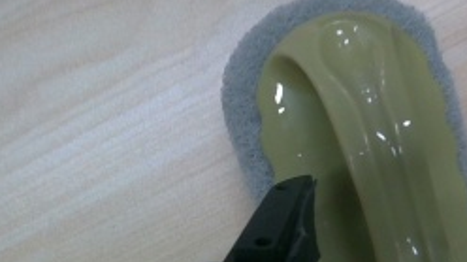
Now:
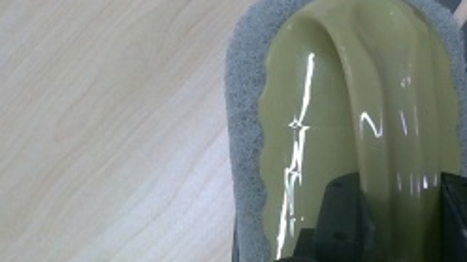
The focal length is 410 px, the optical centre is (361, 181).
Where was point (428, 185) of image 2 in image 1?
moved
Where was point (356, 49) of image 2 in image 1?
moved
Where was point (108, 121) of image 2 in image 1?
out of view
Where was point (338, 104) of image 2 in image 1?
moved
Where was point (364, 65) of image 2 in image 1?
moved
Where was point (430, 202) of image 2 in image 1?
moved
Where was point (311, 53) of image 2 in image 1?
moved
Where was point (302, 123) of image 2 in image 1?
moved
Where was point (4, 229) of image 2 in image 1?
out of view
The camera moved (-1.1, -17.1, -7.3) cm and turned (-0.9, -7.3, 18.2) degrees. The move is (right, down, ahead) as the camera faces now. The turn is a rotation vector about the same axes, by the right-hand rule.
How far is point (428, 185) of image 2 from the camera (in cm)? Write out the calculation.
In image 1: it moved, so can't triangulate
Depth by eye ≈ 9.9 cm
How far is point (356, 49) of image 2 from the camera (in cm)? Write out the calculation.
In image 1: it moved, so can't triangulate
Depth by eye ≈ 9.4 cm
